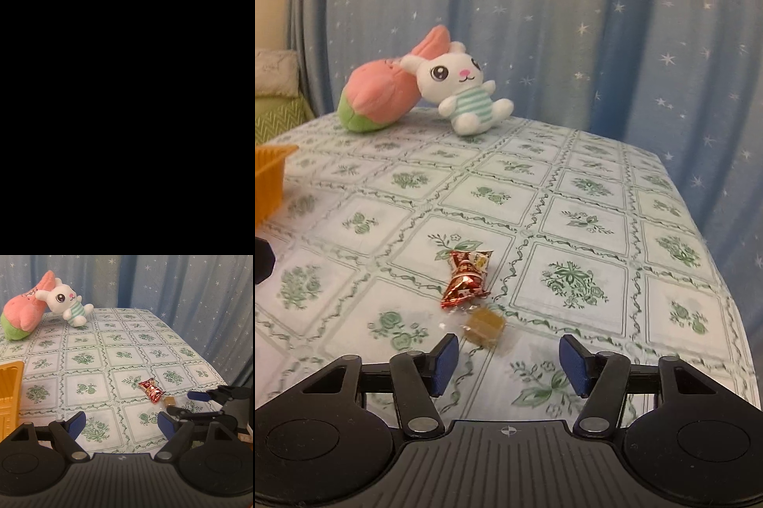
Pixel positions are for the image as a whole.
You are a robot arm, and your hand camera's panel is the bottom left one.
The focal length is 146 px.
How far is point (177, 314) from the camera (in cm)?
72.7
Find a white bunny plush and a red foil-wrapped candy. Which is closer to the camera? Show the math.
White bunny plush: pixel (67, 304), depth ≈ 37.9 cm
Red foil-wrapped candy: pixel (151, 390), depth ≈ 27.8 cm
Comparison: 27.8 < 37.9
Closer: red foil-wrapped candy
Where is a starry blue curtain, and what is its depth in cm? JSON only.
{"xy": [204, 304], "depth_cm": 63.6}
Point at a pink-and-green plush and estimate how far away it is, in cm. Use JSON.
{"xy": [22, 315], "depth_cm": 29.8}
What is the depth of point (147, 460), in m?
0.057
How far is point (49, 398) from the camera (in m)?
0.249
